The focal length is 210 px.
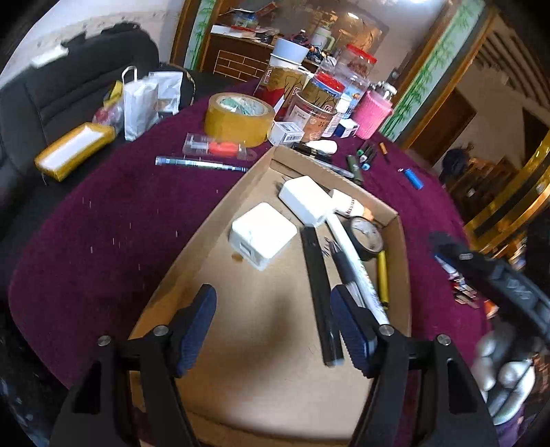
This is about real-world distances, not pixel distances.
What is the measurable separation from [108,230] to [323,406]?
253mm

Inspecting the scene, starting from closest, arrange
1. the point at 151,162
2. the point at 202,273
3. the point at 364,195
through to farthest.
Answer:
the point at 202,273
the point at 151,162
the point at 364,195

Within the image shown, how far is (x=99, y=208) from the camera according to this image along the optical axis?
166 millimetres

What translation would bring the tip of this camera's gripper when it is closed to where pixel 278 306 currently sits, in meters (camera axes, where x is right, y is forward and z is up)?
(0.004, 0.044, -0.030)

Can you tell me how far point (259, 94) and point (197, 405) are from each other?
49.6 centimetres

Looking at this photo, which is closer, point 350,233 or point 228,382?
point 228,382

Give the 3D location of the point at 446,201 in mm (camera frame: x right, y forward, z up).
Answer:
(656, 599, 114)

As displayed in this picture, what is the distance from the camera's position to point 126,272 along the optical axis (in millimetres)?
147

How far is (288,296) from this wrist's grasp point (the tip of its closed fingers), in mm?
60

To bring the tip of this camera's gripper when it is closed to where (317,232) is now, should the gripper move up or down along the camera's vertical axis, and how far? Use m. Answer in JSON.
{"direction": "up", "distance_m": 0.033}

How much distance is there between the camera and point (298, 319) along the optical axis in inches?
6.78

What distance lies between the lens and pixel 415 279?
27.7cm

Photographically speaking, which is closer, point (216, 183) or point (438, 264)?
point (216, 183)

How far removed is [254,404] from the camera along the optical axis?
0.387 ft

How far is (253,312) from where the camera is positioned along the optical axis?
6.49 inches

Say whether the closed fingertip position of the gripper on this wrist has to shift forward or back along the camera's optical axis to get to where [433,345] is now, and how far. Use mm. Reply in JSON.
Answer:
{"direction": "back", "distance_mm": 72}

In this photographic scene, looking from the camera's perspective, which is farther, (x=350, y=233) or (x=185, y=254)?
(x=350, y=233)

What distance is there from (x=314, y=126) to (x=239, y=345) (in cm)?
34.4

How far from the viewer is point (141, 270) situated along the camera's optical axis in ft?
0.506

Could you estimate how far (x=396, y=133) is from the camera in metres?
1.205

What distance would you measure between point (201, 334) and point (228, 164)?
0.222m

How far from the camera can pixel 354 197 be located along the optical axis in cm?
27.5

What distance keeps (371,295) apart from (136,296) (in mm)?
222

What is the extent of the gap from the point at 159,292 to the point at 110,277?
71 millimetres

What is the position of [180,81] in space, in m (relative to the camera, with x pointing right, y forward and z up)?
(-0.448, 0.751, 0.718)

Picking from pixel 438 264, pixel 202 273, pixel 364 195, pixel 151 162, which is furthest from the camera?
pixel 438 264

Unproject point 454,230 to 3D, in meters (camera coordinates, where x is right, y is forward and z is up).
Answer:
(0.576, 0.488, 0.002)
